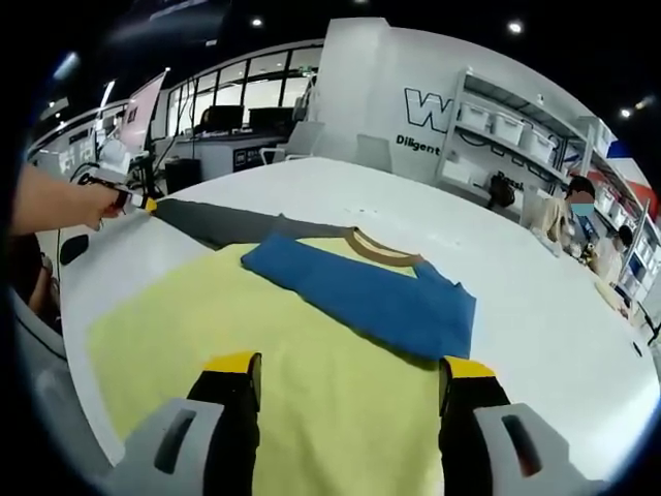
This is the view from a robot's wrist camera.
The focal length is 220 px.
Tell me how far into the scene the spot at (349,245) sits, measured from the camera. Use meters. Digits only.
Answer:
0.333
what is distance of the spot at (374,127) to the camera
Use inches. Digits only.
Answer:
88.8
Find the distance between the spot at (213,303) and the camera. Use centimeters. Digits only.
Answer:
19.8
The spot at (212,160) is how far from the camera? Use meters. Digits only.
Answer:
1.809
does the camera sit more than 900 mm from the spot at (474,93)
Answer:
yes
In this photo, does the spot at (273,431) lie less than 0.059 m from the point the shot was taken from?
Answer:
no
